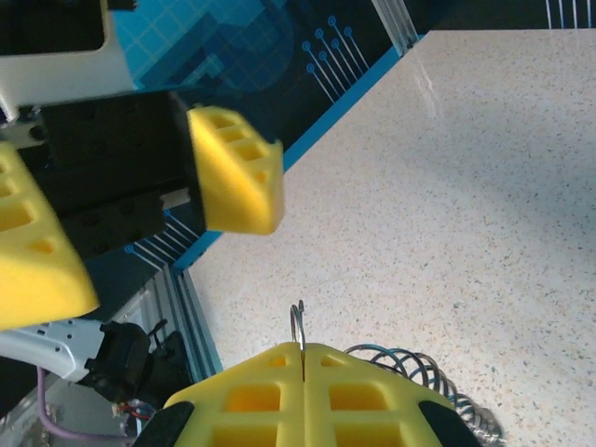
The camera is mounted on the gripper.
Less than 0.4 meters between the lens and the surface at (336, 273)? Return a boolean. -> False
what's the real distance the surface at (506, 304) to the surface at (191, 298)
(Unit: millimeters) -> My estimate is 518 millimeters.
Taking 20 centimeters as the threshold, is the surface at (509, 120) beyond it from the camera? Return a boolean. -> True
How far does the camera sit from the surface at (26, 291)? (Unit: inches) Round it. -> 4 inches from the camera.
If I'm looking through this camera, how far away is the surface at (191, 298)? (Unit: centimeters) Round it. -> I'd estimate 67 centimeters.
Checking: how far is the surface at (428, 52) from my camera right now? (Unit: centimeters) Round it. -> 70 centimeters.
